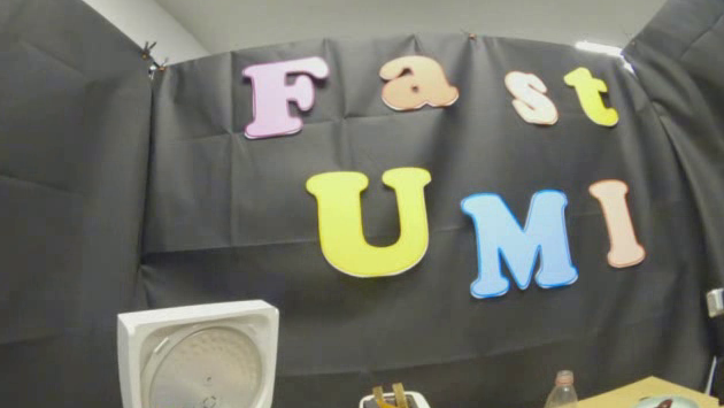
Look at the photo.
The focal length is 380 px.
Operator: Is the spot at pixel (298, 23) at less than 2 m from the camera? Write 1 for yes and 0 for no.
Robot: 0
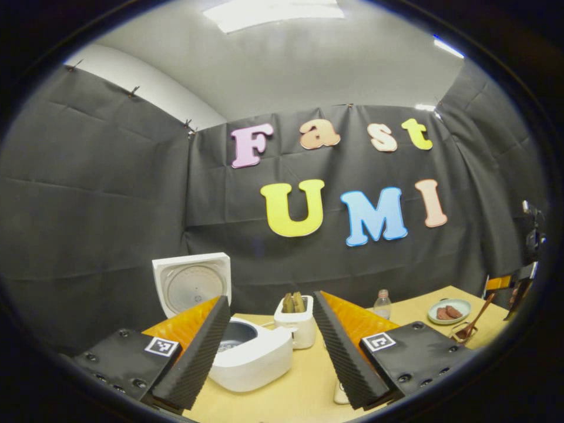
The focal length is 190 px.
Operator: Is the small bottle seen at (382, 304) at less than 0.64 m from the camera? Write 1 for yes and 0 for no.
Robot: 1
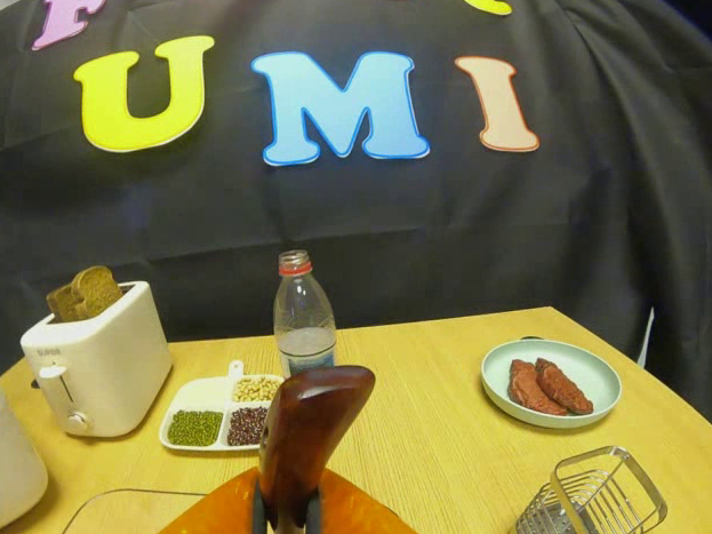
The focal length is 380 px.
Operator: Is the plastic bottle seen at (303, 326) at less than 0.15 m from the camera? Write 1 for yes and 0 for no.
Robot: 0
